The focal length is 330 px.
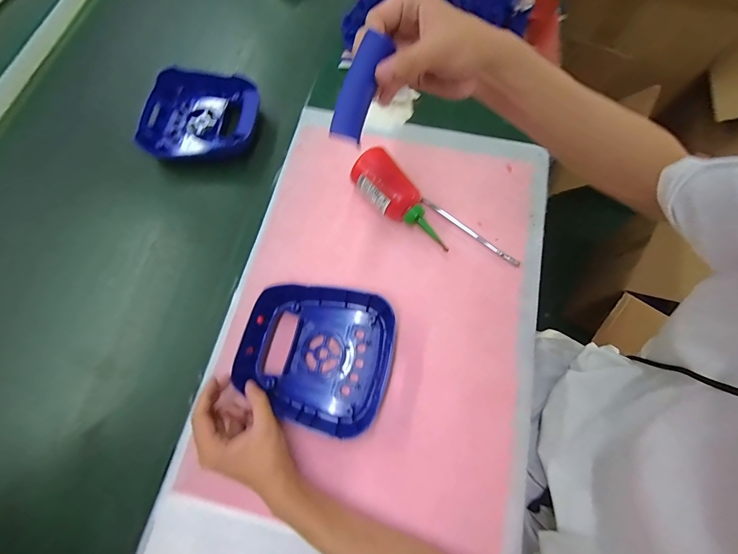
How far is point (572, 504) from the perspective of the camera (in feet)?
1.229

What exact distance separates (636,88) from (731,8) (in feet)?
0.699

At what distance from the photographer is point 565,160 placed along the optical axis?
1.189 feet

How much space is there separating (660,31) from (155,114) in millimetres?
1123

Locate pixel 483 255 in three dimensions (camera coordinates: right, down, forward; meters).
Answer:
(0.160, -0.031, 0.460)

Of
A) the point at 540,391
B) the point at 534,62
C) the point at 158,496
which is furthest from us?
the point at 540,391

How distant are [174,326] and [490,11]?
0.742 metres

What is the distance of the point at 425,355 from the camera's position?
0.464 metres

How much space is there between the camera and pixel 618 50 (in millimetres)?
875

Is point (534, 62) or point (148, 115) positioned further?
point (148, 115)

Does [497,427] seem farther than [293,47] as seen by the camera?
No

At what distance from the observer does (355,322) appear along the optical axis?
0.427 metres

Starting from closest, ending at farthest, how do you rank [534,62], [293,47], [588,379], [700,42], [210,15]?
[534,62] < [588,379] < [293,47] < [700,42] < [210,15]

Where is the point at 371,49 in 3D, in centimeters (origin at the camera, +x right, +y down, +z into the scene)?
(0.2, -17.5, 25.3)

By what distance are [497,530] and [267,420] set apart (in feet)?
0.924

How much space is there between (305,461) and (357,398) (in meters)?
0.091

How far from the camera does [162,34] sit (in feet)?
3.164

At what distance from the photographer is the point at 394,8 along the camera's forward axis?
0.873 ft

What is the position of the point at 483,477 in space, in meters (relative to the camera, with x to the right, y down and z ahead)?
(0.138, 0.241, 0.395)

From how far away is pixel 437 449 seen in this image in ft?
1.365

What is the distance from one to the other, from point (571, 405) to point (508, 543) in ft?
0.587

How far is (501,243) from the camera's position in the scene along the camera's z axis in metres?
0.466

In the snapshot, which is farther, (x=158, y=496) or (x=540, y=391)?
(x=540, y=391)
